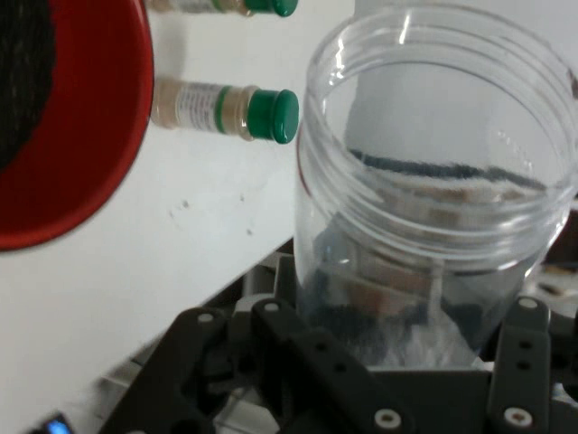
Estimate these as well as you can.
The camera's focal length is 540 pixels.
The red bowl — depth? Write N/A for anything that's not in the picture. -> Approx. 0.286 metres
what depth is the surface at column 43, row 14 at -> Approx. 0.255 metres
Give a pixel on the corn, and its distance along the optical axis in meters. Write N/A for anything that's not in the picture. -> N/A
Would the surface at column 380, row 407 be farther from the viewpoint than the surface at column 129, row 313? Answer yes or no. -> No
